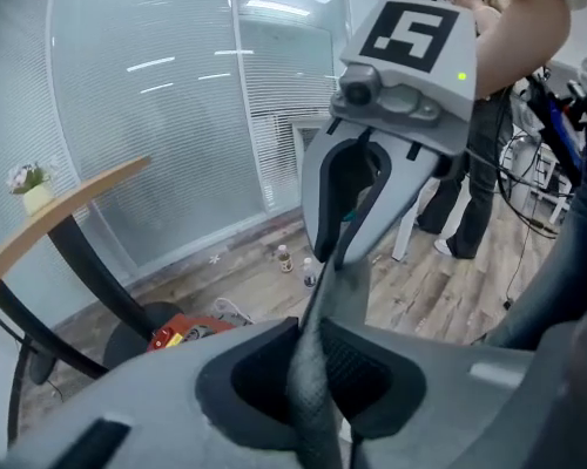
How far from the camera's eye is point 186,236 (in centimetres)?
117.1

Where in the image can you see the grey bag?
(310, 340)

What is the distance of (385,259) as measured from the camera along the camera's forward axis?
967mm

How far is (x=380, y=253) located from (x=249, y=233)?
94.6 centimetres

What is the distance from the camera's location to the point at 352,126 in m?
0.119

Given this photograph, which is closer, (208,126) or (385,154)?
(385,154)

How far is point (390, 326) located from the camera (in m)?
0.655

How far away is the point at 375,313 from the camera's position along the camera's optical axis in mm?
718

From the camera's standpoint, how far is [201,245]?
48.97 inches

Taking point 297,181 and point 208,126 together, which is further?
point 297,181

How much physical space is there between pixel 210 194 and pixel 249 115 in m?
0.589

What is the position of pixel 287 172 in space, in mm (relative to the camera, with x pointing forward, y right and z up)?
(1401, -56, 504)

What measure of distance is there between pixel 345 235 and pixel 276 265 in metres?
0.960

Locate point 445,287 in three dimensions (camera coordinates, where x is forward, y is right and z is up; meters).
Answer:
(0.732, 0.800, -0.291)

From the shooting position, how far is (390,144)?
0.339 ft

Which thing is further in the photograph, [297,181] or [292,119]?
[297,181]

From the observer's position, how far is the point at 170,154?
89.0cm

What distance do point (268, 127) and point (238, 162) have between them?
0.329m
